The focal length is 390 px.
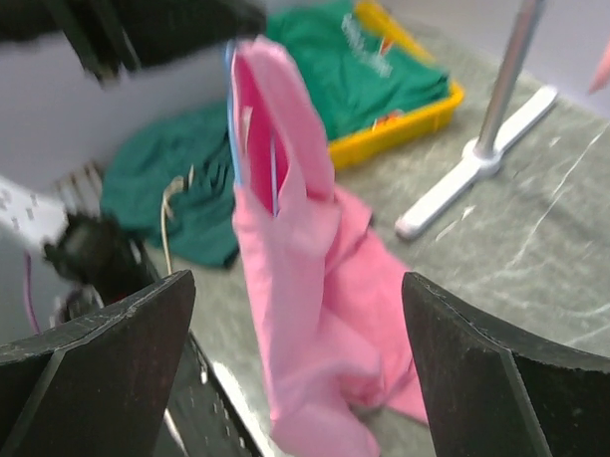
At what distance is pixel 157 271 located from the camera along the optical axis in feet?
2.015

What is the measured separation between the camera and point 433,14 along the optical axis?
2.631 ft

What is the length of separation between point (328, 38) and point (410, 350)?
619mm

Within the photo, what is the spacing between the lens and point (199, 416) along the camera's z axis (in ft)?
1.574

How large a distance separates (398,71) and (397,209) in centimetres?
27.0

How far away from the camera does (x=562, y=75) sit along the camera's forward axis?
0.653 meters

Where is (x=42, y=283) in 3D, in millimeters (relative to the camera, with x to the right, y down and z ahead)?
(-436, 91, 647)

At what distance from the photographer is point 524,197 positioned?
1.842ft

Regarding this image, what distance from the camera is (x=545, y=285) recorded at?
0.487 m

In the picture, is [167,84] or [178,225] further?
[167,84]

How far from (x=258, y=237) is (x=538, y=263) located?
0.429m

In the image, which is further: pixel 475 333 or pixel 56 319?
pixel 56 319

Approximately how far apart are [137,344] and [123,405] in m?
0.014

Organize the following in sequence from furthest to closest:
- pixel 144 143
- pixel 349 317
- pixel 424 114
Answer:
pixel 144 143
pixel 424 114
pixel 349 317

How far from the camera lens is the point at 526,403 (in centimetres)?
6.1

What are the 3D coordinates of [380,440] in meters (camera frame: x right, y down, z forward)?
(0.083, 0.236, 0.429)

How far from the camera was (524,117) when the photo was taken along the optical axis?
618mm

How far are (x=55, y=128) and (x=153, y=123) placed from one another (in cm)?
17.1

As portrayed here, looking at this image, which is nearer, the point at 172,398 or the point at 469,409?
the point at 469,409

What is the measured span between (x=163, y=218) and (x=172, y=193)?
44 mm

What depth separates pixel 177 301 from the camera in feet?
0.423

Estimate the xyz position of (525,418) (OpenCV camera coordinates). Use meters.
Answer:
(0.035, 0.031, 0.062)

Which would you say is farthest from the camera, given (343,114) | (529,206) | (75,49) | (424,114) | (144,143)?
(144,143)
